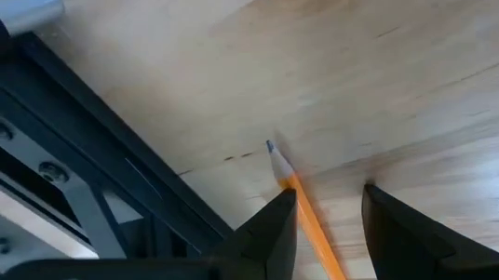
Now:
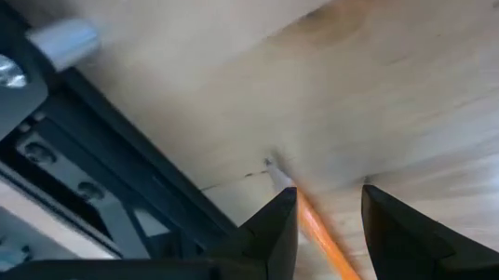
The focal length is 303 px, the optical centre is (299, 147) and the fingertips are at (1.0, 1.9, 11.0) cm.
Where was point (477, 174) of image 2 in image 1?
[468, 159]
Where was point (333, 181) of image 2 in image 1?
[324, 165]
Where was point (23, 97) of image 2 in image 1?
out of view
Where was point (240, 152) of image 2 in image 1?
[225, 131]
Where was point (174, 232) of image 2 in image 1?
[147, 218]
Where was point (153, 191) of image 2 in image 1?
[124, 173]
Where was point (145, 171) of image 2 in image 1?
[117, 152]
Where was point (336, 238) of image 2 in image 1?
[321, 227]
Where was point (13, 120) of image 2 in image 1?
out of view
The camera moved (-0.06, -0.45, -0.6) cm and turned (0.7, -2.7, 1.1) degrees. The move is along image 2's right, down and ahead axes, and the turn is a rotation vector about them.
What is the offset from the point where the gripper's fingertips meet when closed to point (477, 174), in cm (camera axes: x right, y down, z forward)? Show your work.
Match in image 1: (468, 159)
Lens distortion: small
Without the rotation = (468, 159) rotated by (-0.7, 2.7, -1.1) degrees = (488, 160)
Parallax in y = 160 - 174 = -14 px
Pixels from centre = 160 - 147 = 13 px
Depth = (focal length × move down - pixels from centre × move ahead) / parallax = (303 × (-0.45) - 13 × (-0.6)) / (-14) = (-136.35 - (-7.8)) / (-14) = -128.55 / (-14) = 9.2 cm
Right of the camera = (x - centre x) × depth / focal length = (477 - 299) × 9.2 / 303 = 5.4 cm
Down from the camera = (y - centre y) × depth / focal length = (174 - 147) × 9.2 / 303 = 0.8 cm
From the fingertips = (right, down, depth) - fingertips = (5.4, 0.8, 9.2) - (1.0, 1.9, 11.0) = (4.4, -1.1, -1.8) cm
Would closing now pinch that exact spot? maybe
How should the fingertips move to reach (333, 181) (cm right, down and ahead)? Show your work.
Match in image 1: (324, 165)
Lens distortion: small
Without the rotation = (324, 165) rotated by (-0.7, 2.7, -1.1) degrees = (339, 168)
Parallax in y = 168 - 181 = -13 px
Pixels from centre = 168 - 147 = 21 px
Depth = (focal length × move down - pixels from centre × move ahead) / parallax = (303 × (-0.45) - 21 × (-0.6)) / (-13) = (-136.35 - (-12.6)) / (-13) = -123.75 / (-13) = 9.5 cm
Right of the camera = (x - centre x) × depth / focal length = (333 - 299) × 9.5 / 303 = 1.1 cm
Down from the camera = (y - centre y) × depth / focal length = (181 - 147) × 9.5 / 303 = 1.1 cm
From the fingertips = (right, down, depth) - fingertips = (1.1, 1.1, 9.5) - (1.0, 1.9, 11.0) = (0.1, -0.8, -1.5) cm
Would closing now pinch that exact spot? maybe
